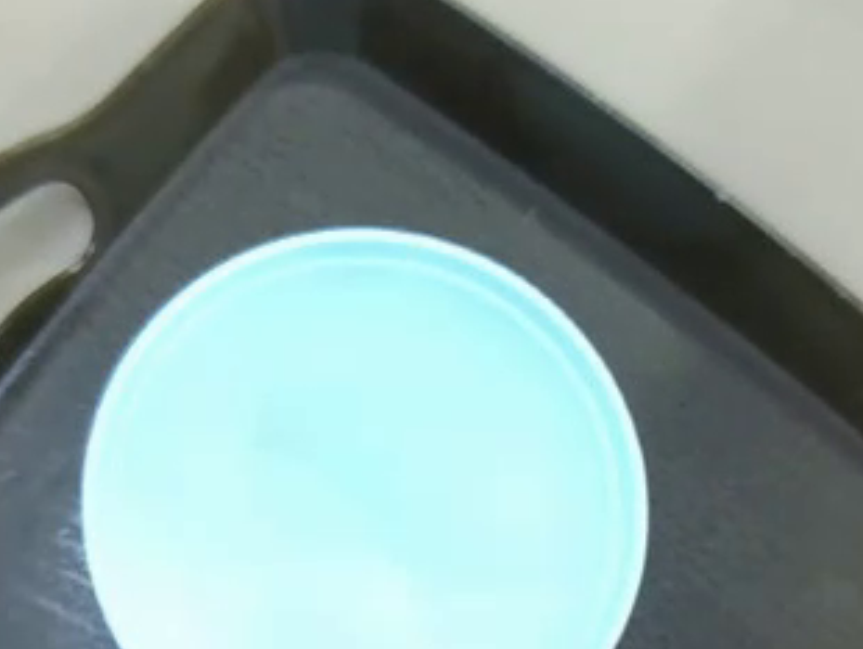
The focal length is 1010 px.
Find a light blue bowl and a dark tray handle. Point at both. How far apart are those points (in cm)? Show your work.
Light blue bowl: pixel (366, 486), depth ≈ 19.9 cm
Dark tray handle: pixel (12, 174), depth ≈ 22.4 cm
Difference in the image plane ≈ 11.5 cm
Depth difference = 22.4 - 19.9 = 2.5 cm
Total distance = sqrt(difference in the image plane^2 + depth difference^2) = sqrt(11.5^2 + 2.5^2) = 11.8 cm
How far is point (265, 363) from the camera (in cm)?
19.8
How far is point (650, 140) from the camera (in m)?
0.251
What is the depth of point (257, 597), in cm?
19.2
